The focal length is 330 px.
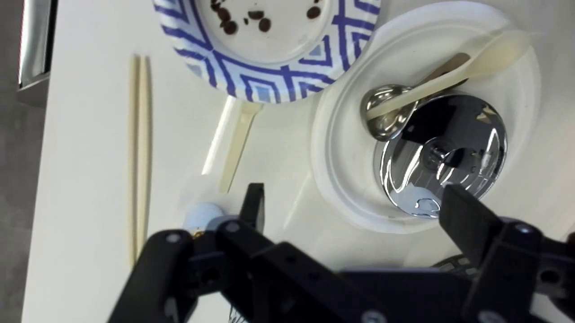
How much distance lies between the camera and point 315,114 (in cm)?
28.7

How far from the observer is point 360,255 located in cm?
37.0

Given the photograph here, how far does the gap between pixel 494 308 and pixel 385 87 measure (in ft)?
0.754

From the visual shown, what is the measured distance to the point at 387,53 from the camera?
265mm

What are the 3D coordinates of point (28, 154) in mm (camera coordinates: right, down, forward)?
(-856, -29, 1078)

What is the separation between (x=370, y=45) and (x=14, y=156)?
4.160 ft

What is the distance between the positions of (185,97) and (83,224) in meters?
0.153

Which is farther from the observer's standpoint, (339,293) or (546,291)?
(546,291)

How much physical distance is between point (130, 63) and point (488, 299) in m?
0.257

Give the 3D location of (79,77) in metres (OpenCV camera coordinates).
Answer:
(-0.155, -0.063, 0.242)

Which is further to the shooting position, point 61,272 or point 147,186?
point 61,272

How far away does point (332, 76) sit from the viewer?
236mm

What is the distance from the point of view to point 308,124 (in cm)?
29.1

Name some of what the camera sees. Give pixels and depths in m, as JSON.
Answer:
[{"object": "plate", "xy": [334, 179], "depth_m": 0.305}, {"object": "white spoon", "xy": [487, 60], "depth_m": 0.282}, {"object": "shiny metal lid", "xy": [444, 153], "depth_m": 0.301}]

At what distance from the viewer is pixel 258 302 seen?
0.097 metres

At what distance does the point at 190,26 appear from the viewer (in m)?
0.215

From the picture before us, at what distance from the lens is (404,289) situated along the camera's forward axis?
0.089m

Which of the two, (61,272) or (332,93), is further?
(61,272)
